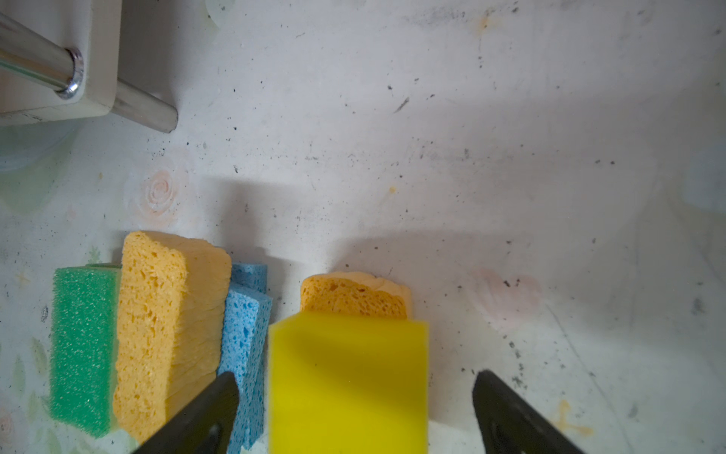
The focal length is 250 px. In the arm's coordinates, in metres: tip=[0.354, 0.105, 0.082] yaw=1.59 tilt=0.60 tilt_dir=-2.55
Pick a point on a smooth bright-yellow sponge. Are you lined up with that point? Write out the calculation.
Smooth bright-yellow sponge: pixel (349, 364)
Spot straight below the gripper: (361, 374)
Gap right in the image ≈ -0.005 m
Gap up in the image ≈ 0.003 m
Image right, in the arm's axes = (cos(yaw), sin(yaw)) = (cos(1.59), sin(1.59)) = (-0.019, 1.000)
Image up, in the arm's axes = (-sin(yaw), cos(yaw)) = (-1.000, -0.019)
Move = gap right × image right + gap up × image up = -0.005 × (-0.019, 1.000) + 0.003 × (-1.000, -0.019) = (-0.003, -0.005) m
Goal = tip + move = (0.354, 0.105) + (-0.003, -0.005) = (0.351, 0.100) m
Distance to move = √((-0.003)² + (-0.005)²) = 0.006 m
Lined up (within 0.02 m)? 0.006 < 0.02, so yes
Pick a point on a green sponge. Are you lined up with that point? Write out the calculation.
Green sponge: pixel (84, 286)
Spot straight below the gripper: (361, 374)
Gap right in the image ≈ -0.229 m
Gap up in the image ≈ 0.022 m
Image right, in the arm's axes = (cos(yaw), sin(yaw)) = (cos(1.59), sin(1.59)) = (-0.019, 1.000)
Image up, in the arm's axes = (-sin(yaw), cos(yaw)) = (-1.000, -0.019)
Move = gap right × image right + gap up × image up = -0.229 × (-0.019, 1.000) + 0.022 × (-1.000, -0.019) = (-0.018, -0.229) m
Goal = tip + move = (0.354, 0.105) + (-0.018, -0.229) = (0.336, -0.124) m
Distance to move = √((-0.018)² + (-0.229)²) = 0.230 m
Lined up (within 0.02 m)? 0.230 ≥ 0.02, so no
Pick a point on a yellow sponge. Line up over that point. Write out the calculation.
Yellow sponge: pixel (175, 270)
Spot straight below the gripper: (361, 374)
Gap right in the image ≈ -0.105 m
Gap up in the image ≈ 0.037 m
Image right, in the arm's axes = (cos(yaw), sin(yaw)) = (cos(1.59), sin(1.59)) = (-0.019, 1.000)
Image up, in the arm's axes = (-sin(yaw), cos(yaw)) = (-1.000, -0.019)
Move = gap right × image right + gap up × image up = -0.105 × (-0.019, 1.000) + 0.037 × (-1.000, -0.019) = (-0.035, -0.106) m
Goal = tip + move = (0.354, 0.105) + (-0.035, -0.106) = (0.319, -0.001) m
Distance to move = √((-0.035)² + (-0.106)²) = 0.112 m
Lined up already (within 0.02 m)? 0.112 ≥ 0.02, so no
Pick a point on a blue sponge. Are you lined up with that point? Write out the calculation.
Blue sponge: pixel (248, 306)
Spot straight below the gripper: (361, 374)
Gap right in the image ≈ -0.085 m
Gap up in the image ≈ 0.014 m
Image right, in the arm's axes = (cos(yaw), sin(yaw)) = (cos(1.59), sin(1.59)) = (-0.019, 1.000)
Image up, in the arm's axes = (-sin(yaw), cos(yaw)) = (-1.000, -0.019)
Move = gap right × image right + gap up × image up = -0.085 × (-0.019, 1.000) + 0.014 × (-1.000, -0.019) = (-0.012, -0.085) m
Goal = tip + move = (0.354, 0.105) + (-0.012, -0.085) = (0.342, 0.020) m
Distance to move = √((-0.012)² + (-0.085)²) = 0.086 m
Lined up (within 0.02 m)? 0.086 ≥ 0.02, so no
